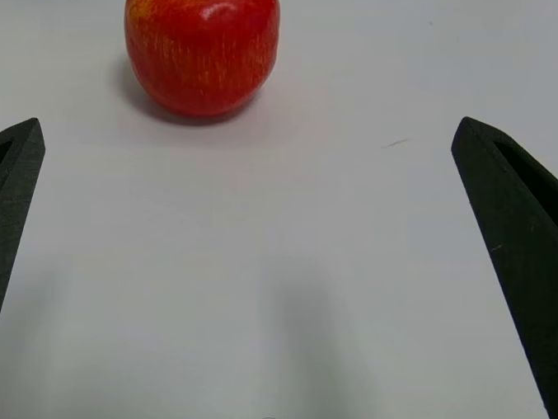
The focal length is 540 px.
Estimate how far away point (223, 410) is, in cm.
17.5
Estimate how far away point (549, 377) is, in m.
0.082
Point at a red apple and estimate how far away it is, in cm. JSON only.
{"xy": [201, 20], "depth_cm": 23.6}
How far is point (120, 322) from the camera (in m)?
0.199
